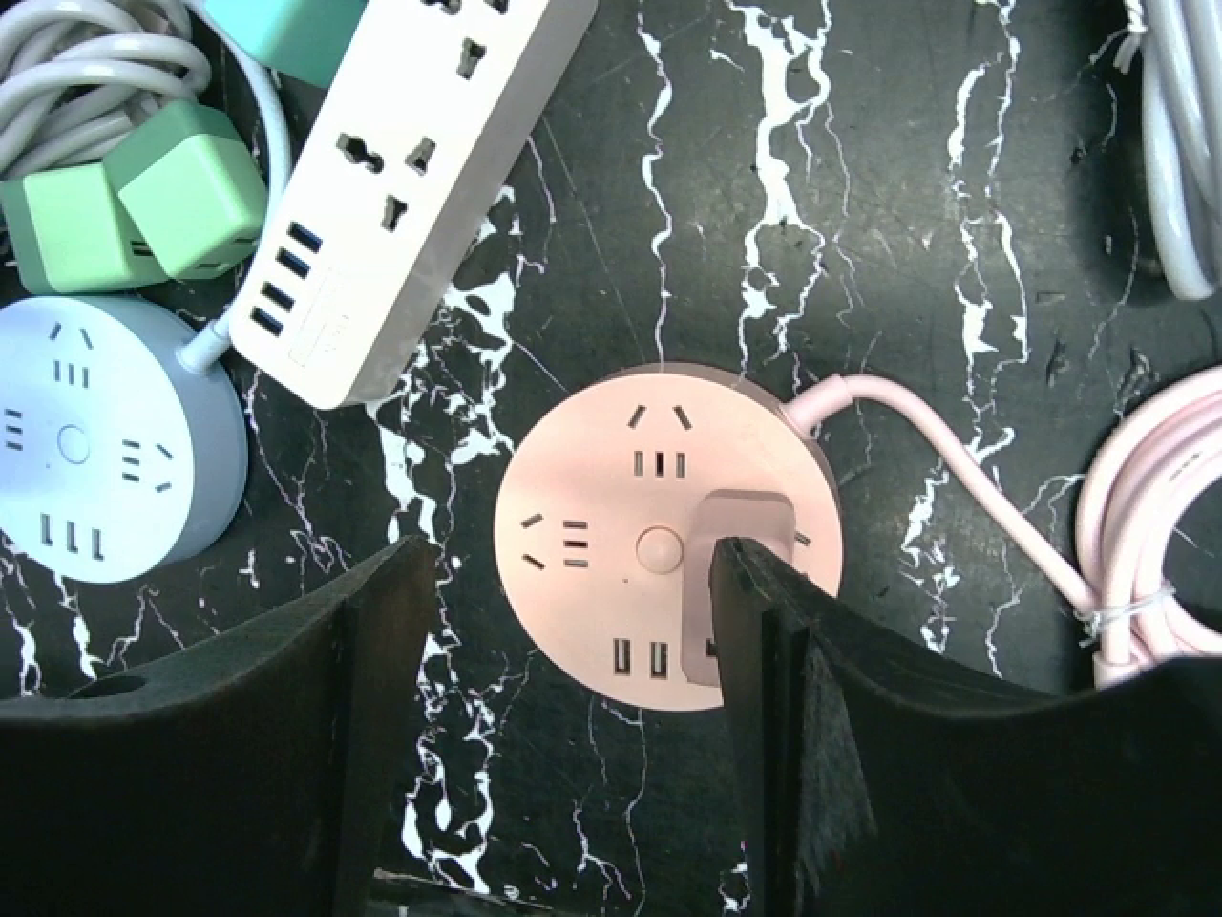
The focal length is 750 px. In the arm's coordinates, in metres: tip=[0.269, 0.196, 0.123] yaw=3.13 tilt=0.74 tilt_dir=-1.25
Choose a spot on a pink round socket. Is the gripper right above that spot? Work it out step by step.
Pink round socket: pixel (611, 554)
Where the gripper would land: (653, 473)
Offset right in the image ≈ -0.013 m
Offset up in the image ≈ -0.026 m
Image right, in the arm's axes = (cos(yaw), sin(yaw)) = (cos(3.13), sin(3.13)) = (-1.000, 0.012)
Image up, in the arm's axes = (-sin(yaw), cos(yaw)) = (-0.012, -1.000)
Move = offset right × image right + offset up × image up = -0.013 × (-1.000, 0.012) + (-0.026) × (-0.012, -1.000) = (0.013, 0.026) m
Target = tip + move = (0.269, 0.196) + (0.013, 0.026) = (0.282, 0.222) m
Length of the move = √(0.013² + 0.026²) = 0.029 m
Lined up (within 0.02 m)? 0.029 ≥ 0.02, so no
